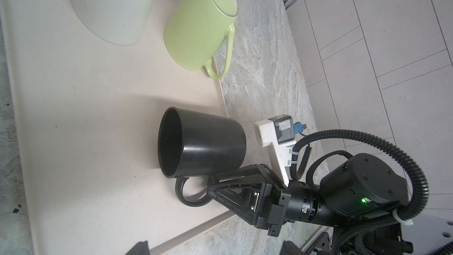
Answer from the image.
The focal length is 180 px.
Horizontally in the frame, is the beige rounded plastic tray at column 95, row 91 to the right or left of the hand?
Options: right | left
left

Is the black mug at column 201, row 141 too far for the gripper's fingertips, given they can travel 24 centimeters at most?
Options: No | Yes
No

If the fingertips moved straight toward the pale green mug at column 200, row 26 and could travel 10 centimeters, would they reach it?
Options: No | Yes
No

Down or up in the image: which way moves the gripper away from the beige rounded plastic tray at column 95, row 91?
Options: up | down
down

